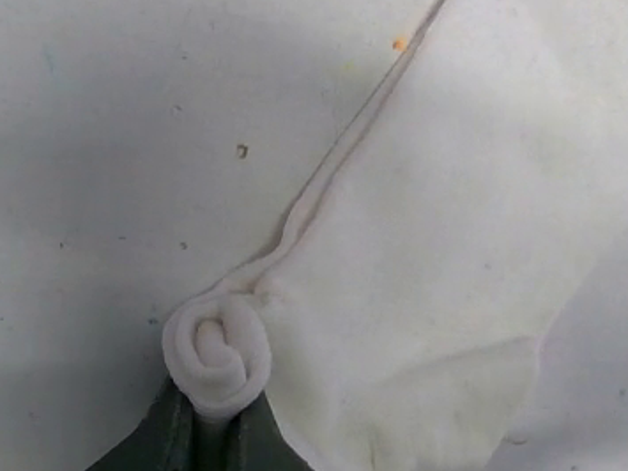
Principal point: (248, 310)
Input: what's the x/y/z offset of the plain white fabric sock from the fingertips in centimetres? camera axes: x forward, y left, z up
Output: 3.0, -10.2, 9.5
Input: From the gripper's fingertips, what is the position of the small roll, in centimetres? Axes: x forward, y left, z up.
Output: -0.4, 0.1, 1.1
